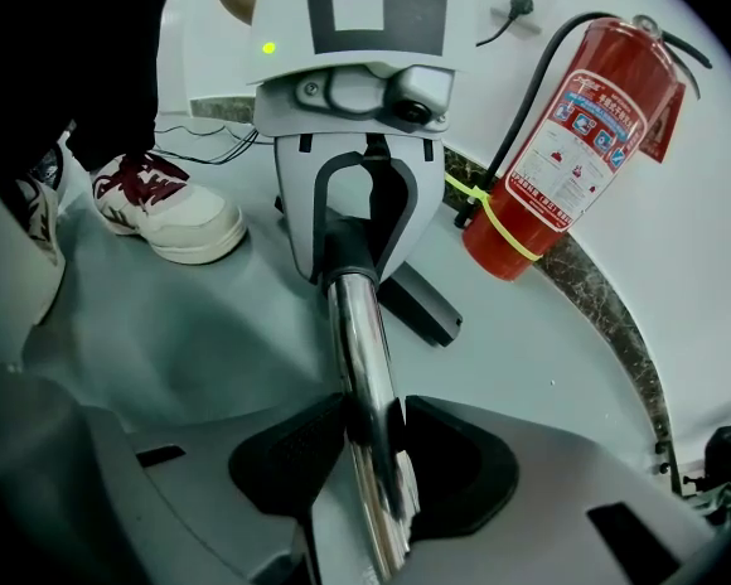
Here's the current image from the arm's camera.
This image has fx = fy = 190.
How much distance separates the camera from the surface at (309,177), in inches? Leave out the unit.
3.9
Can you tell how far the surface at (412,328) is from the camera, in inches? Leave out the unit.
7.9
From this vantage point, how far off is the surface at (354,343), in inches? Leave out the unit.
4.1
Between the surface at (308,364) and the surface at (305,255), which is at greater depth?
surface at (308,364)
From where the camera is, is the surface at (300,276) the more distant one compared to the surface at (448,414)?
Yes
